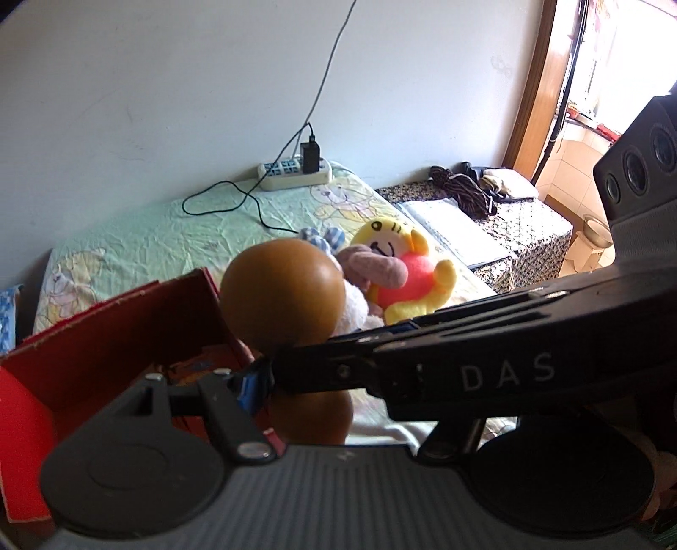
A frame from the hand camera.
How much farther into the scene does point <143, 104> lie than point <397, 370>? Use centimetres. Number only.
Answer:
36.1
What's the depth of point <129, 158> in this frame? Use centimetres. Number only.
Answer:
49.1
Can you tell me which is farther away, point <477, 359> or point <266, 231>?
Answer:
point <266, 231>
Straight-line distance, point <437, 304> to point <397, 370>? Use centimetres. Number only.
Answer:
33.7
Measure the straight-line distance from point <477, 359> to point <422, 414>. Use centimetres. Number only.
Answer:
2.2
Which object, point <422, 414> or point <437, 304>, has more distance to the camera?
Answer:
point <437, 304>
